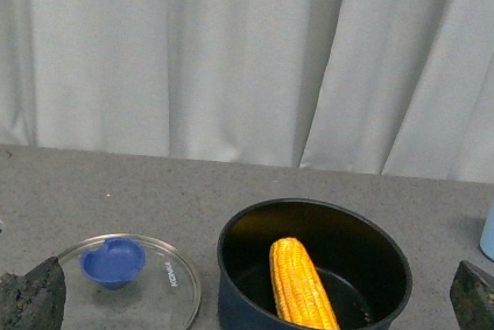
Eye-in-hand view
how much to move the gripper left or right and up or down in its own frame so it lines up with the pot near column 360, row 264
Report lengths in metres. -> Move the gripper 0.145 m to the right and 0.240 m down.
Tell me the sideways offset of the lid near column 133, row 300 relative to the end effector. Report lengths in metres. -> It's 0.089 m to the left.
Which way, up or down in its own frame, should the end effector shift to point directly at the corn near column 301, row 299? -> Move the gripper down.
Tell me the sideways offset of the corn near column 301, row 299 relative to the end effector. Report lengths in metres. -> It's 0.067 m to the right.
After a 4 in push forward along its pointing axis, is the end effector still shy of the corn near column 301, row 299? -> Yes
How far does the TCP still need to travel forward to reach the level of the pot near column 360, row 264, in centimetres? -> Estimated 29.9 cm.
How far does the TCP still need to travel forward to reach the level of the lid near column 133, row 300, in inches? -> 10.8 in from the fingertips.
